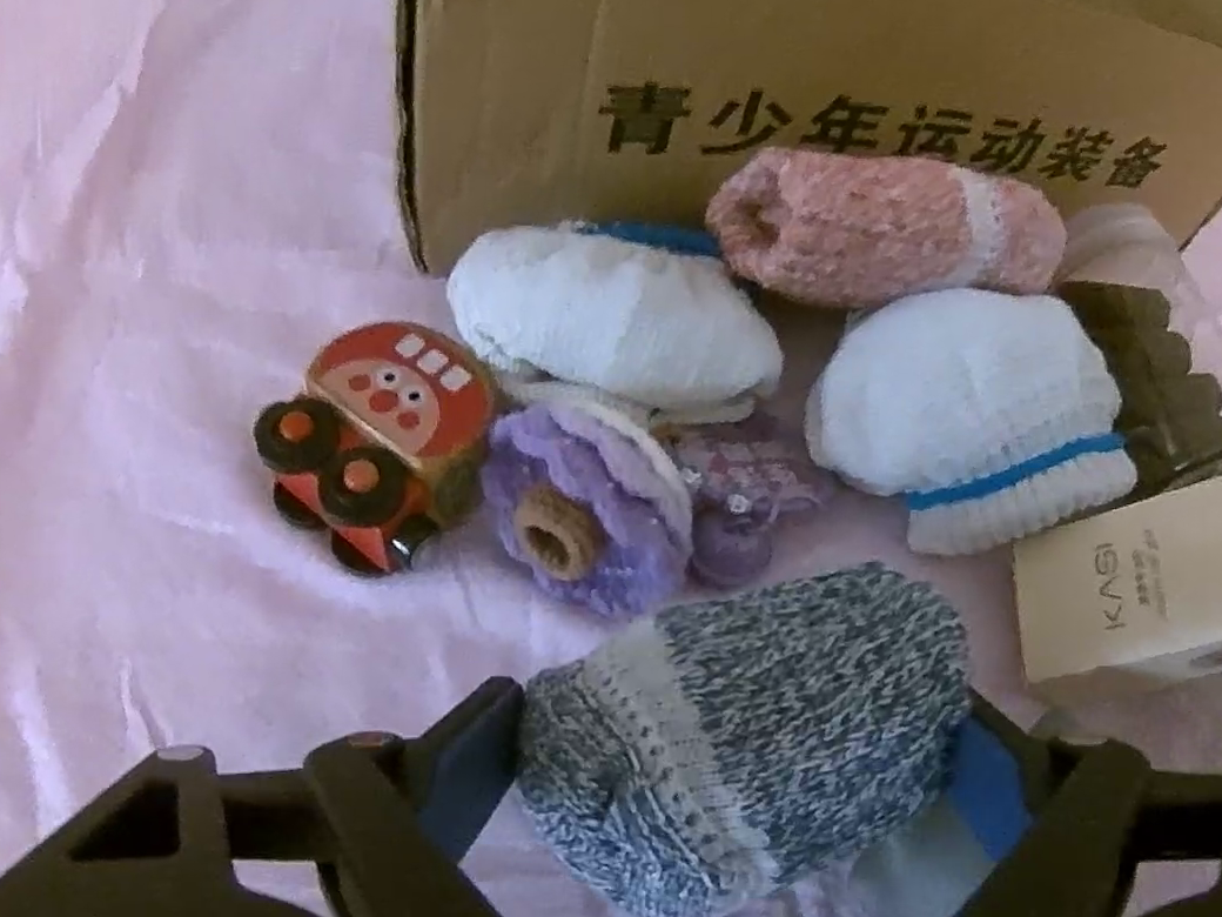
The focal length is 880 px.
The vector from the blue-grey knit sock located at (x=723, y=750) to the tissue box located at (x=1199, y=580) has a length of 13.0 centimetres.
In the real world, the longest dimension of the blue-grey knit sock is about 7.2 centimetres.
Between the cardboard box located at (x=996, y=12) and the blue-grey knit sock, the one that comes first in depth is the blue-grey knit sock.
